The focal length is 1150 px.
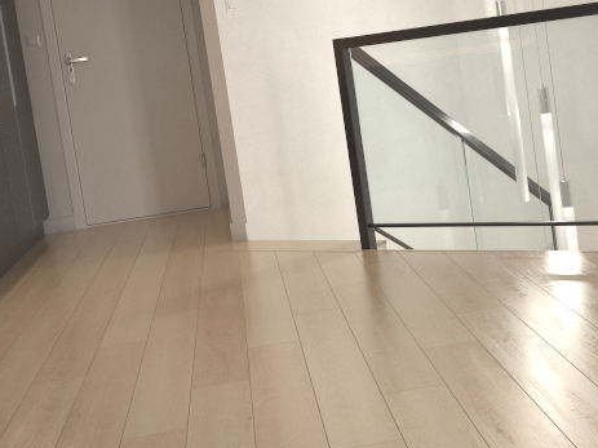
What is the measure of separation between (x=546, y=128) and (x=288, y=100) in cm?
209

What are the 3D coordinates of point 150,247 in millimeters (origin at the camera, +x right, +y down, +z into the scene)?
(-826, 126, 6481)

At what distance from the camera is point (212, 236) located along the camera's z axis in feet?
21.4

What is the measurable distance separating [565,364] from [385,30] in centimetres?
423

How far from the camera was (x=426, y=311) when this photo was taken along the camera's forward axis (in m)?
4.06

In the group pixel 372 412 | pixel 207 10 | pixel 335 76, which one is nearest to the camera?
pixel 372 412

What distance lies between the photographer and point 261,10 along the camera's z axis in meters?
6.28

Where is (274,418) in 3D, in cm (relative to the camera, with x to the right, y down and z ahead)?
(-6, 52, 315)

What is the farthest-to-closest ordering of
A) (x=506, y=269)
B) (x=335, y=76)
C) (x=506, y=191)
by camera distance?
(x=335, y=76) → (x=506, y=191) → (x=506, y=269)

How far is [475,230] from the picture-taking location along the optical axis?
6.14m

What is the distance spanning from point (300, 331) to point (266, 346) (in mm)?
185

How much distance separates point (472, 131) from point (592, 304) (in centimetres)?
132

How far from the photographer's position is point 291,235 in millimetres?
6453

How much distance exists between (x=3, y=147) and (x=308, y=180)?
67.4 inches

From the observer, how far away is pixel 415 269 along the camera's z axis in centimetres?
481

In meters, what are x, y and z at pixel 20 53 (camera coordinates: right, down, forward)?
(-1.79, -1.10, 7.43)

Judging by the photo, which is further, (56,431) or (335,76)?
(335,76)

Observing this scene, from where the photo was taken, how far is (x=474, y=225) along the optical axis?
5011 mm

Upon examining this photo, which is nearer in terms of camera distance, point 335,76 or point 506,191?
point 506,191

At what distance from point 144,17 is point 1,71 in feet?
3.87

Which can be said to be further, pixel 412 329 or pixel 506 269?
pixel 506 269

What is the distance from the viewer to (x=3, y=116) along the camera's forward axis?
21.6ft

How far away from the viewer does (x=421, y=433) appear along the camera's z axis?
2860mm
